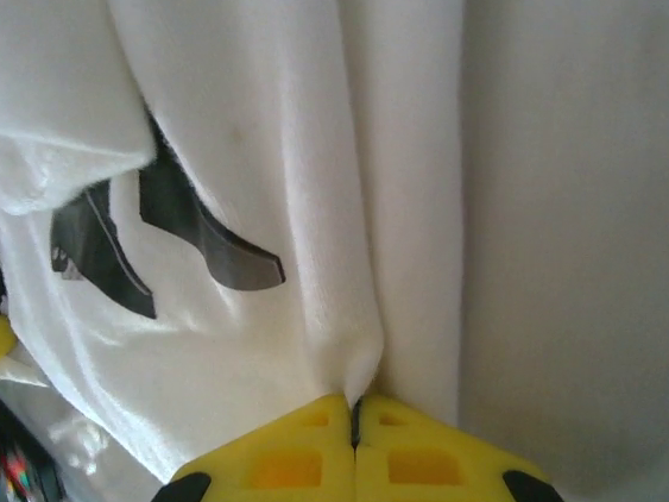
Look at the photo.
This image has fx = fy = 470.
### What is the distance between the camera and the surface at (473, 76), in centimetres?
6.9 centimetres

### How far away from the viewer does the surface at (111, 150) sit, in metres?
0.131 metres

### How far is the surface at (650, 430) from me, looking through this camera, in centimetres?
7.0 centimetres

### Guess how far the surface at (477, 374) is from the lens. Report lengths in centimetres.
8.8 centimetres

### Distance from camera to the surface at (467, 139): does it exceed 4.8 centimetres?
Yes

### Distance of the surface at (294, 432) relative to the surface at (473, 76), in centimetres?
6.2 centimetres

